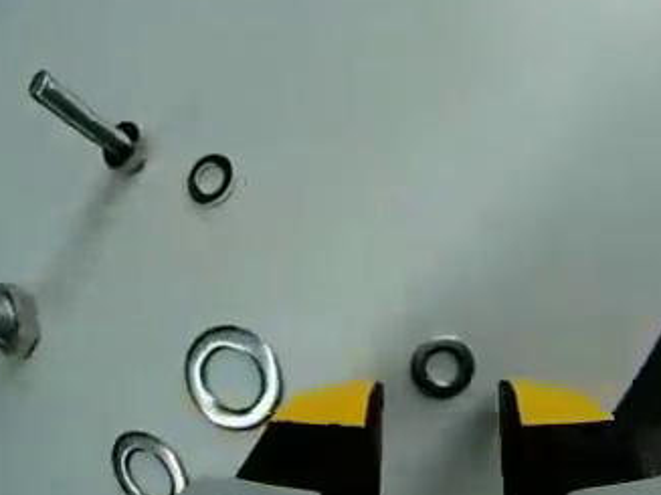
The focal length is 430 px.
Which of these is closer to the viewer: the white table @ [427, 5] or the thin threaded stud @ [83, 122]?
thin threaded stud
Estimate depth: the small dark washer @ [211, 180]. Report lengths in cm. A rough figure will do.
15
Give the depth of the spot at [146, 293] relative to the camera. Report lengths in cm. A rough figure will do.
15
